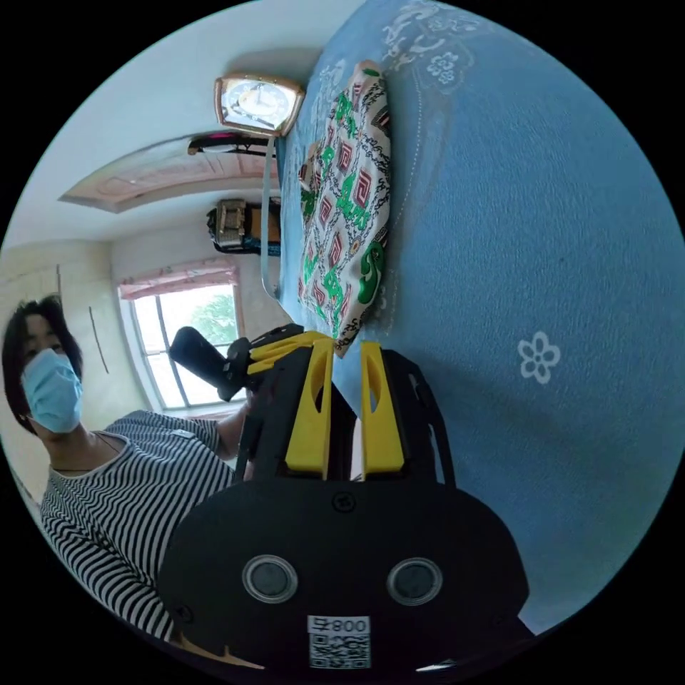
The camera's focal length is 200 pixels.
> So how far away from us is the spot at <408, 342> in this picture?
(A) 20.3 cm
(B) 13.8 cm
(A) 20.3 cm
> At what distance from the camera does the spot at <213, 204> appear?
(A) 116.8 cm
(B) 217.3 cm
(B) 217.3 cm
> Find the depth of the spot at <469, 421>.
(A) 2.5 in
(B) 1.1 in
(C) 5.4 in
(C) 5.4 in
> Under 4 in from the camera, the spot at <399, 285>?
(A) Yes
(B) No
(B) No
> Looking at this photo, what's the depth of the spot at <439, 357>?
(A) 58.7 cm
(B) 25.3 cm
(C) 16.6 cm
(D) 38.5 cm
(C) 16.6 cm
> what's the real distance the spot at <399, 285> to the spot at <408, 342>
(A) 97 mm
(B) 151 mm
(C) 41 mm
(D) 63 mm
(D) 63 mm
